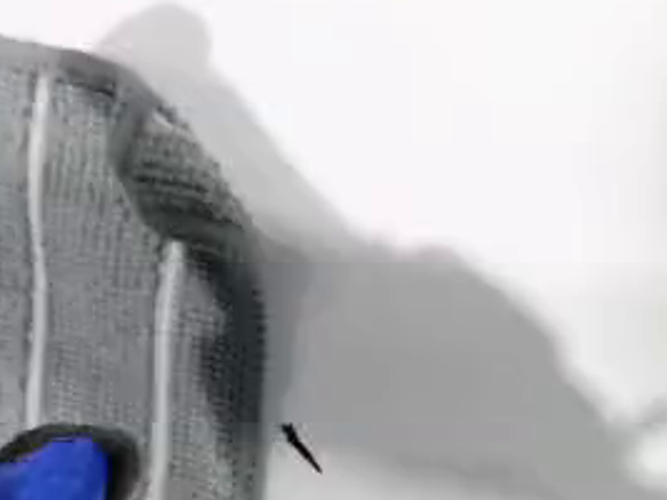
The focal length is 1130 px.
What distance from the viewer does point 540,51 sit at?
0.458 ft

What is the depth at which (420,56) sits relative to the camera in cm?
14.4

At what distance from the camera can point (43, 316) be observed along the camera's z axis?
0.170 m

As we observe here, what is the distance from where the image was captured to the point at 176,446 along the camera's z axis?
0.543 ft

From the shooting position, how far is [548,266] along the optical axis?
0.144m

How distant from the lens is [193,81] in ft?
0.509

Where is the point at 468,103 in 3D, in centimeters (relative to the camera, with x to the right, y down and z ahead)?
(1.6, -1.8, 14.4)

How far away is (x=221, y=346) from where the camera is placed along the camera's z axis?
0.161m

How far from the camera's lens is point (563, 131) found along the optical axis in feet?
0.461

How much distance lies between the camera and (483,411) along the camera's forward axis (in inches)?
5.92

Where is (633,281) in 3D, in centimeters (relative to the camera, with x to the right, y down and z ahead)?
(3.5, 0.4, 14.1)

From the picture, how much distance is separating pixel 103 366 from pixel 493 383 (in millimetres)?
58

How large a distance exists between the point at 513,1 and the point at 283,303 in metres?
0.049

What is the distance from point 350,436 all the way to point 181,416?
2.6 cm

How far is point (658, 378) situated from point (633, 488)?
0.58 inches

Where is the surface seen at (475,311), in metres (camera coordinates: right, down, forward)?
(0.018, 0.008, 0.148)

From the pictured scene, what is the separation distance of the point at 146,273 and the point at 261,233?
1.9 cm

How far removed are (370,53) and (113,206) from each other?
0.142 ft
